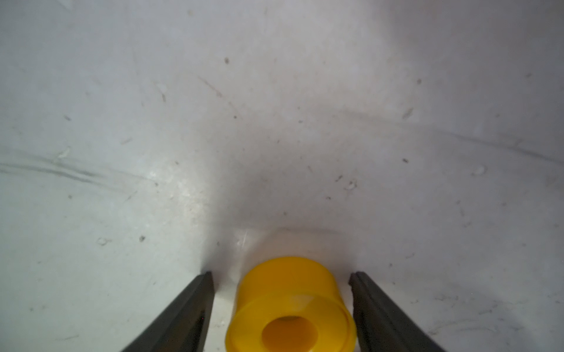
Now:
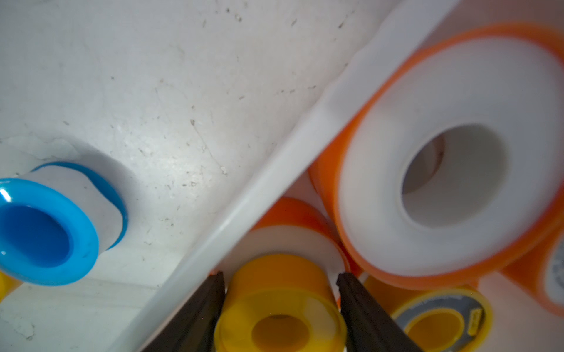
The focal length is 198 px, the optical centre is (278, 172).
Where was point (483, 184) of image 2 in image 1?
out of view
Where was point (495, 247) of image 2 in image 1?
out of view
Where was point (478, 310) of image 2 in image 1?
out of view
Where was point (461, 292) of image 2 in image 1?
out of view
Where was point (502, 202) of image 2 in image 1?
out of view
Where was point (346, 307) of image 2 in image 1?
on the gripper
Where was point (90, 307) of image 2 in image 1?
out of view
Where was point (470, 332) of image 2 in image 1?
out of view
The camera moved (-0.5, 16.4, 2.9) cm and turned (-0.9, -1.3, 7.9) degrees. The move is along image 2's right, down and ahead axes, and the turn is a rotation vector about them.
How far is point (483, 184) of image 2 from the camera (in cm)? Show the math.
Same point in image 1: out of view, so can't triangulate
Estimated depth: about 6.1 cm
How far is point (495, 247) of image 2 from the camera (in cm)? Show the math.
Same point in image 1: out of view, so can't triangulate
Estimated depth: about 6.5 cm
